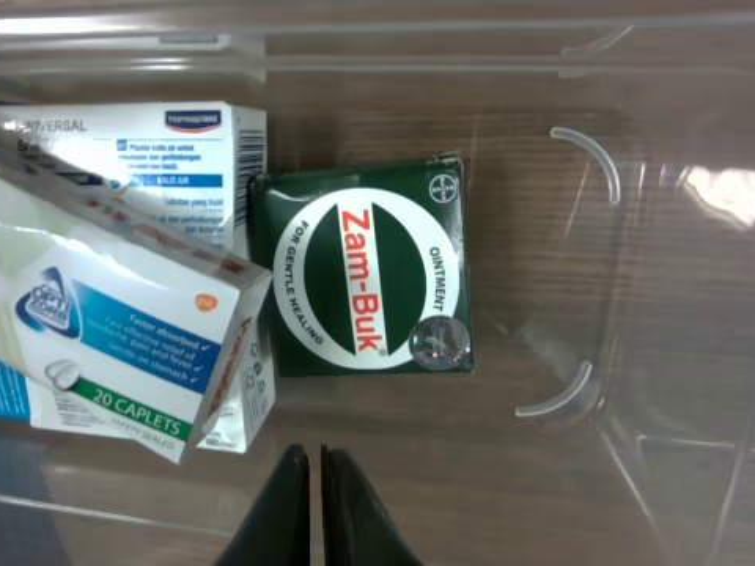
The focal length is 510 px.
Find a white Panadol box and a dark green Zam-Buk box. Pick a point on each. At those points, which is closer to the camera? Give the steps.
White Panadol box: at (8, 282), depth ≈ 12.5 cm
Dark green Zam-Buk box: at (357, 233), depth ≈ 14.7 cm
Compare the depths: 12.5 < 14.7
Closer: white Panadol box
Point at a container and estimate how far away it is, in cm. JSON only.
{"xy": [626, 445], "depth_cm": 18.3}
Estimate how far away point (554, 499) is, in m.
0.193
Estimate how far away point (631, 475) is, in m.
0.185
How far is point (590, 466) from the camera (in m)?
0.187
